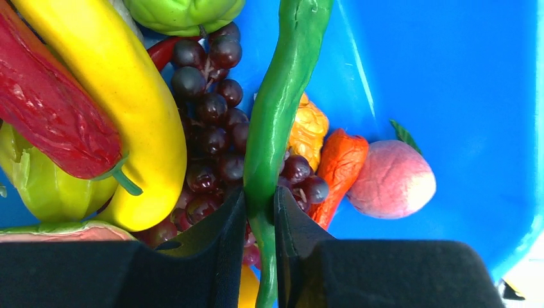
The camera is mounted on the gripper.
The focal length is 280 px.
**Work out whether the point at 507,67 or the point at 246,65 is the more distant one.**
the point at 246,65

**So how far is the orange carrot at 340,163 from the long green pepper at 276,122?**
5.0 in

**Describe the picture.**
A dark gripper holds a long green pepper above a blue surface with grapes, a peach-like fruit and other colourful toy-like produce.

**The red chilli at 51,122 or the orange carrot at 340,163: which one is farther away from the camera?**
the orange carrot

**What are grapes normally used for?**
Eating or making wine.

**How distant is the red chilli at 51,122 from the point at 128,109?**
1.1 in

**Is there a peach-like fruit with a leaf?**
Yes, a pinkish peach-like fruit with a green leaf is on the right.

